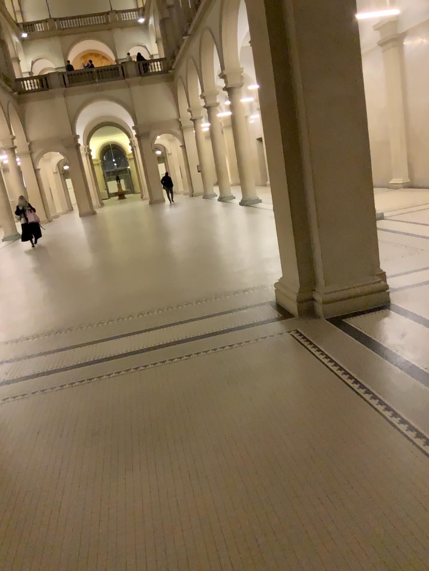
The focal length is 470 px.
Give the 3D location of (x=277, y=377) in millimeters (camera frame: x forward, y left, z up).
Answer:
(3574, -479, -737)

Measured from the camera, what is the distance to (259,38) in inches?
173

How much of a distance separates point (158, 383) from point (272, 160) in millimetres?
2360

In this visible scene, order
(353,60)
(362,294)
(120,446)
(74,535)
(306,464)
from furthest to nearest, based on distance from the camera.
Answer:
1. (362,294)
2. (353,60)
3. (120,446)
4. (306,464)
5. (74,535)

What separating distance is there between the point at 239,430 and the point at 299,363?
978 millimetres

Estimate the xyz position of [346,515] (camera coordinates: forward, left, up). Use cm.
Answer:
(211, -59, -105)

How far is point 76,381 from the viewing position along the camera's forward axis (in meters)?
4.12

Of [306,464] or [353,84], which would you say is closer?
[306,464]

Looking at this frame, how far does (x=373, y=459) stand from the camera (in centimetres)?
244

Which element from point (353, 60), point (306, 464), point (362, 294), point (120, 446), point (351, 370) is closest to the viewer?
point (306, 464)

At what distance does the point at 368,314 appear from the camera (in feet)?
14.8

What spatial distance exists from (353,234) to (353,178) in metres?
0.53

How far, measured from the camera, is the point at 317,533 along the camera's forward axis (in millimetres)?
2045

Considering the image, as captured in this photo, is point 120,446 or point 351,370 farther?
point 351,370

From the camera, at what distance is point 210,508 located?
230cm

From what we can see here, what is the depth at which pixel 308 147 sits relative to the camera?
4.39 meters

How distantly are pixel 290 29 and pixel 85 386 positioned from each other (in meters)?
3.54

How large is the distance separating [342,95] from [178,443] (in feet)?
10.9

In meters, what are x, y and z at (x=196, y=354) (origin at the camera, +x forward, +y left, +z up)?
(4.30, 0.15, -0.68)

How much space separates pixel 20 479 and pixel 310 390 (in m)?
1.92

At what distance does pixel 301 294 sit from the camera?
477cm

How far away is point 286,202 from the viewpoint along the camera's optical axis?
184 inches

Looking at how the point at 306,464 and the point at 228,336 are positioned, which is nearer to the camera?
the point at 306,464
